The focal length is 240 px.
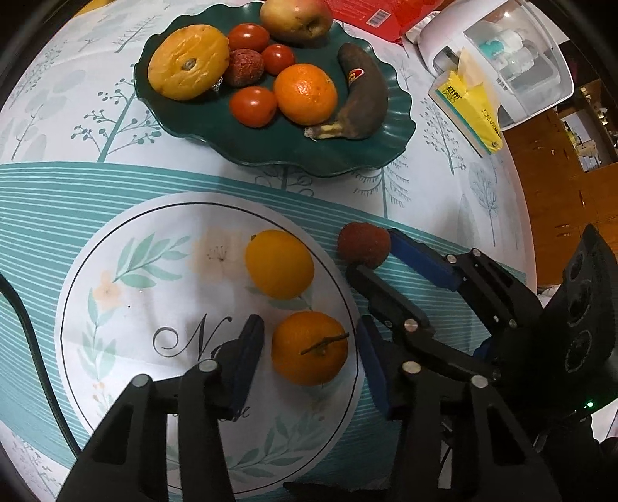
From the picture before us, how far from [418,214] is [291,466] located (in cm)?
22.5

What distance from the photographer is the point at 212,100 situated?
128mm

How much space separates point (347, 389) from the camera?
142 millimetres

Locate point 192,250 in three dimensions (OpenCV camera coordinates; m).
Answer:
(-0.063, -0.006, 0.120)

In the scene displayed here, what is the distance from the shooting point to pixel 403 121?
0.175m

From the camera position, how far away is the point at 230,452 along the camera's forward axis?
107 millimetres

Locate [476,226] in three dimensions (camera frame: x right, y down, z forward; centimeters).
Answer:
(20.5, -4.4, 23.4)

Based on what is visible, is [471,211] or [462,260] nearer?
[462,260]

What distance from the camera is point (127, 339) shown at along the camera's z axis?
97 mm

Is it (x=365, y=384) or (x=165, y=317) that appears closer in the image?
(x=165, y=317)

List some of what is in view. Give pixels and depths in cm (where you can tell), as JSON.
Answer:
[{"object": "smooth yellow-orange fruit", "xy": [278, 263], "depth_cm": 11.0}, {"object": "white appliance", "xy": [502, 58]}, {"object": "yellow tissue pack", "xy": [469, 110], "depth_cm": 23.1}, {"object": "black cable", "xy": [35, 359]}, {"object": "stemmed mandarin", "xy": [309, 347], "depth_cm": 10.4}, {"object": "dark green wavy plate", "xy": [390, 135], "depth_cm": 16.8}]

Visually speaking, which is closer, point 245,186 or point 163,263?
point 163,263

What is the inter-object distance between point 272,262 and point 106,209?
0.108 m

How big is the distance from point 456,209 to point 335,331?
0.678ft

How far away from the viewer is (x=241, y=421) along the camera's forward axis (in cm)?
11.4

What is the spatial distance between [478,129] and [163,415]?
17.36 inches

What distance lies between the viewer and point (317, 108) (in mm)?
126

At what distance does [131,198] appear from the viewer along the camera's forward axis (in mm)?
108
